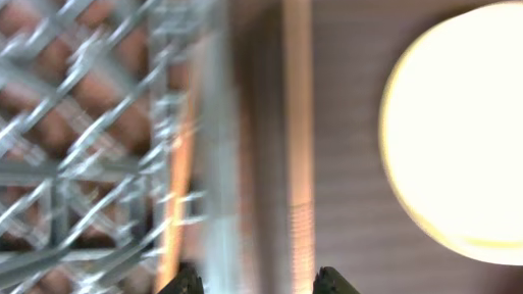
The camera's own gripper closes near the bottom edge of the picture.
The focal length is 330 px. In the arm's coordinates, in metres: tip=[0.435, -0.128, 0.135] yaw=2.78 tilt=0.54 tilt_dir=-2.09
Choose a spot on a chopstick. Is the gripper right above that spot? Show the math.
Chopstick: pixel (297, 138)
Going straight down, the gripper lands at: (234, 231)
Offset right in the image: about 0.045 m
Offset up in the image: about 0.067 m
Image right, in the arm's axes = (cos(yaw), sin(yaw)) = (cos(2.78), sin(2.78)) = (-0.935, 0.354)
Image up, in the arm's axes = (-sin(yaw), cos(yaw)) = (-0.354, -0.935)
Move = offset right * image right + offset up * image up = 0.045 * (-0.935, 0.354) + 0.067 * (-0.354, -0.935) = (-0.066, -0.047) m
Goal = tip + move = (0.435, -0.128) + (-0.066, -0.047) = (0.369, -0.175) m
Distance to move = sqrt((-0.066)^2 + (-0.047)^2) = 0.081 m
Lined up (within 0.02 m)? 0.081 >= 0.02, so no
